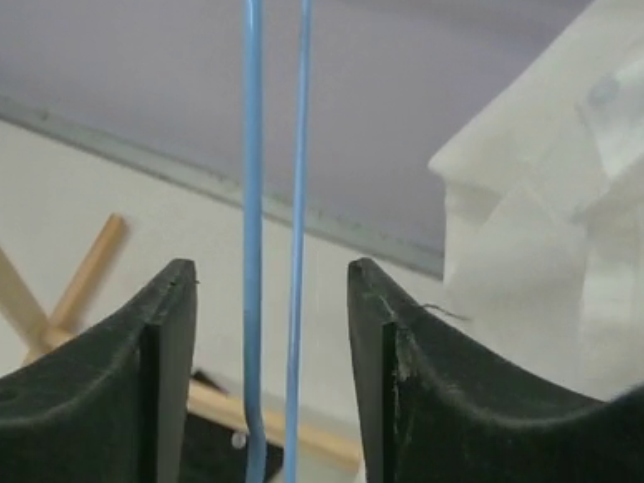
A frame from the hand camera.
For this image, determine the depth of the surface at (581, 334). Approx. 25.5 cm
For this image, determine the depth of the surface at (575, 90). Approx. 35.3 cm
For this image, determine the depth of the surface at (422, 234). Approx. 64.8 cm
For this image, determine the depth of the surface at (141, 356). Approx. 9.1 cm
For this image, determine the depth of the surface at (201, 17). Approx. 52.6 cm
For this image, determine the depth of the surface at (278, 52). Approx. 52.7 cm
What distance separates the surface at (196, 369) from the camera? Approx. 57.1 cm
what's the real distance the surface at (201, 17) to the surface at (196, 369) Approx. 30.1 cm
